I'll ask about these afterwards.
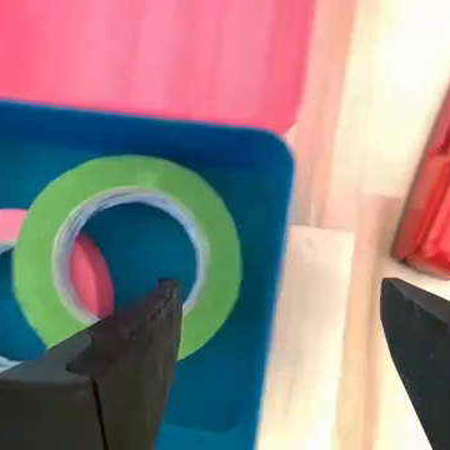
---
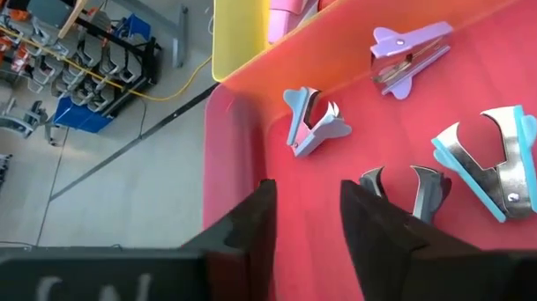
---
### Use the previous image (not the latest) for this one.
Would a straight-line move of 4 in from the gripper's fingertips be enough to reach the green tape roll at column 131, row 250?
no

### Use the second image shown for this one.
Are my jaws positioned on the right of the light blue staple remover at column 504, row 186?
no

